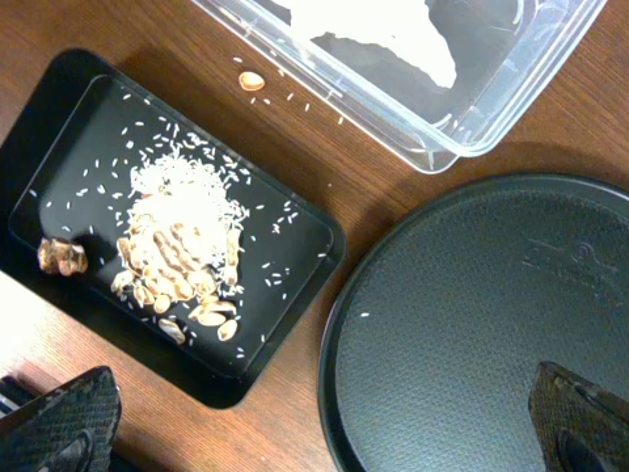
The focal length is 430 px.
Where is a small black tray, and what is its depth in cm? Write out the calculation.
Pixel: (89, 102)
Edges: (8, 136), (292, 325)
Span in pixels = √((292 - 8)² + (325 - 136)²) = 341 px
True span ≈ 27.3 cm
Depth = focal length · true span / span in pixels = 430 · 27.3 / 341 = 34.4 cm
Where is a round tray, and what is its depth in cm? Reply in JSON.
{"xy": [535, 269], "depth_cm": 37.6}
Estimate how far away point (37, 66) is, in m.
0.36
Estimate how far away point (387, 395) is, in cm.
38.9
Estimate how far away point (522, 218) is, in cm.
37.1
